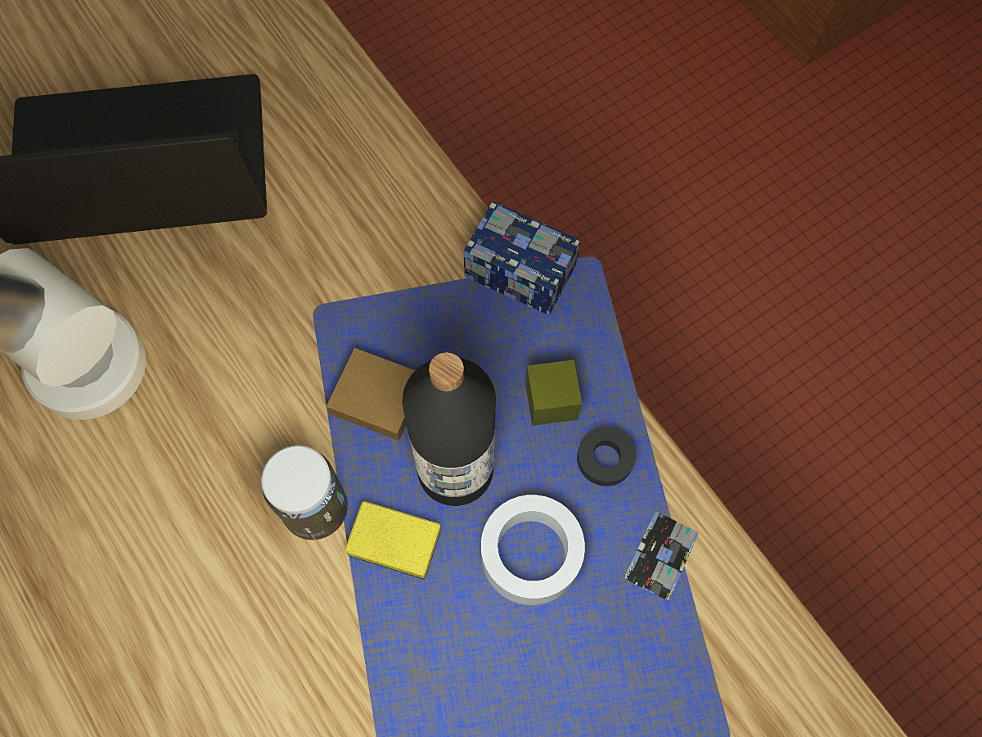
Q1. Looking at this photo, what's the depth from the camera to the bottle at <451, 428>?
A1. 0.901 meters

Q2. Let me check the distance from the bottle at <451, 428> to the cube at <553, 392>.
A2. 0.249 meters

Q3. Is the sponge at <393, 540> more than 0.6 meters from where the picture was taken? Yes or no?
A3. yes

